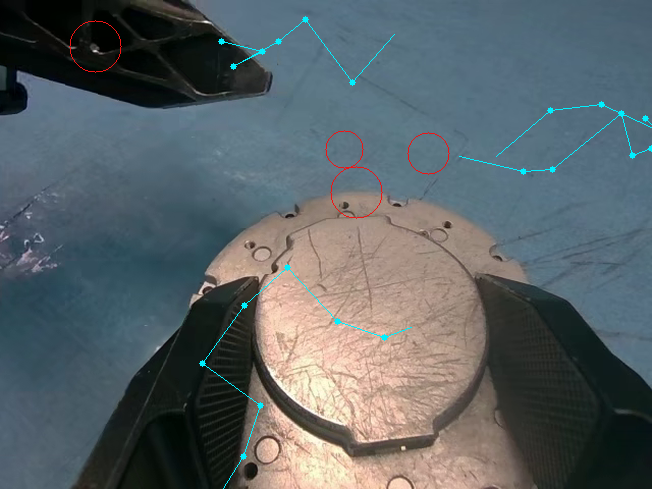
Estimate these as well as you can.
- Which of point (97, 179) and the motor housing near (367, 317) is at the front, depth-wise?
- The motor housing near (367, 317) is closest.
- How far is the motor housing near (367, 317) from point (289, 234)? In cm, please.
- Close to 3.3 cm.
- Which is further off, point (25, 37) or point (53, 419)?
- Point (53, 419) is further.
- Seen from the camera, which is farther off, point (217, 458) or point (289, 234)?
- point (289, 234)
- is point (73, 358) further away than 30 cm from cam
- No
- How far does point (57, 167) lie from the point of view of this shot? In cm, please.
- Its depth is about 19.0 cm.
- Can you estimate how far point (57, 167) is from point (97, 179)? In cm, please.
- Looks like 2.3 cm.
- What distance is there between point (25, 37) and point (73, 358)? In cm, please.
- 9.9 cm or so.
